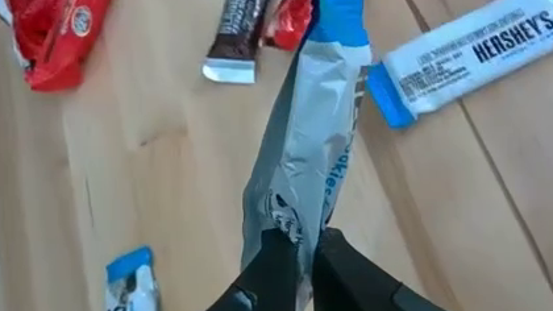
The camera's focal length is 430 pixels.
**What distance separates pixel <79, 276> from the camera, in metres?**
Somewhere near 0.246 metres.

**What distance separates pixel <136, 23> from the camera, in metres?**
Somewhere near 0.279 metres.

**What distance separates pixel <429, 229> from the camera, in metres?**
Somewhere near 0.179 metres.

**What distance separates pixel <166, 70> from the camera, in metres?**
Somewhere near 0.259 metres.

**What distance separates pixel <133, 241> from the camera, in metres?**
Somewhere near 0.237 metres.

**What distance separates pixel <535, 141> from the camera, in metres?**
Somewhere near 0.172 metres.

